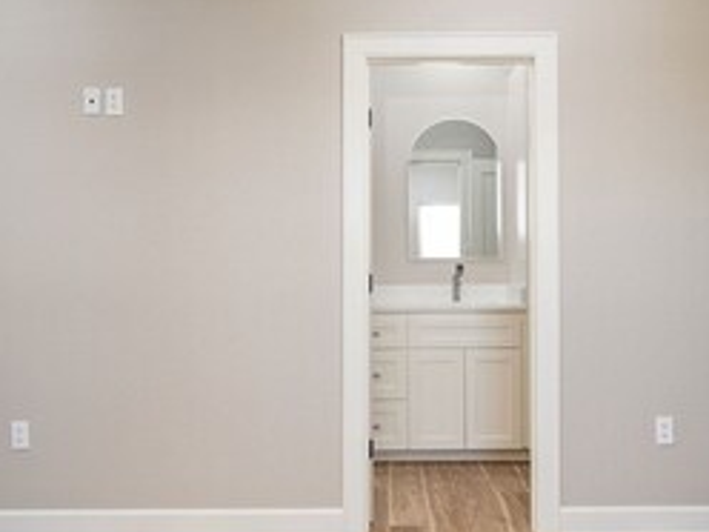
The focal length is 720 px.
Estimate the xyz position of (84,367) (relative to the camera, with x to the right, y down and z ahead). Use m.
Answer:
(-1.10, 0.41, 2.99)

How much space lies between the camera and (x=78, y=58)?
118 inches

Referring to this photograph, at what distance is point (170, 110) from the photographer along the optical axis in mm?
2967

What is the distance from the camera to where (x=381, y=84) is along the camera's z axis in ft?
14.7

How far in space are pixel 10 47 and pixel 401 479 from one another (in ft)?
8.93

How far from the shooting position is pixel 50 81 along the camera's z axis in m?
3.00

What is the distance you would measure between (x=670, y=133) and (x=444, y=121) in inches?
72.8

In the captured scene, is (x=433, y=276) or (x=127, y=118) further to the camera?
(x=433, y=276)

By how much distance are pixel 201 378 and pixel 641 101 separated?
2129 millimetres

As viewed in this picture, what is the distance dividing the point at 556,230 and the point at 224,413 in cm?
154

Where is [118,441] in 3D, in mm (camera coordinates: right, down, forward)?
(-953, 712, 2976)

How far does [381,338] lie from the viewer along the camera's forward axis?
4015mm

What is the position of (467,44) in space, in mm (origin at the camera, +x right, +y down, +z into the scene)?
(466, -908, 2891)

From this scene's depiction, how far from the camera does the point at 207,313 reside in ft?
9.72

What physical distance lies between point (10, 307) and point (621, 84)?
2.67 metres

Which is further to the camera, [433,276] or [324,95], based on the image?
[433,276]

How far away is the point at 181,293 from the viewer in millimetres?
2968

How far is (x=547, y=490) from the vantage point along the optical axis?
9.41 ft

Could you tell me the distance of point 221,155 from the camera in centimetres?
296

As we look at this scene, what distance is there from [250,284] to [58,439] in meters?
1.00

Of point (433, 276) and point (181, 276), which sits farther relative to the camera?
point (433, 276)
